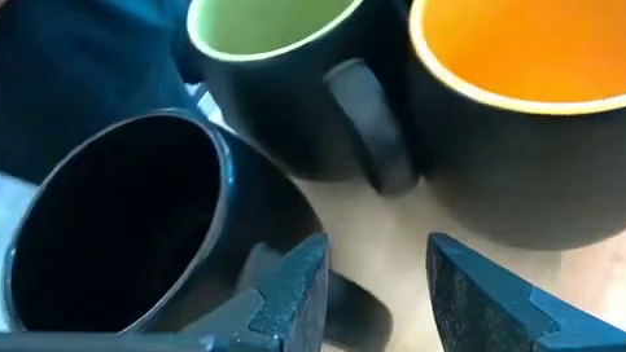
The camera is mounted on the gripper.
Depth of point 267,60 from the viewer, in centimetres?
15.5 cm.
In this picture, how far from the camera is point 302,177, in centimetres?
21.7 cm.
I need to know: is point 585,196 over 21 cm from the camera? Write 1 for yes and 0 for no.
0
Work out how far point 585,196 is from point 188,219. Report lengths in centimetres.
16.1 cm.
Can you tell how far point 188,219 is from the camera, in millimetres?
199 mm.
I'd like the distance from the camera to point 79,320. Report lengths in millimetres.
158 mm.
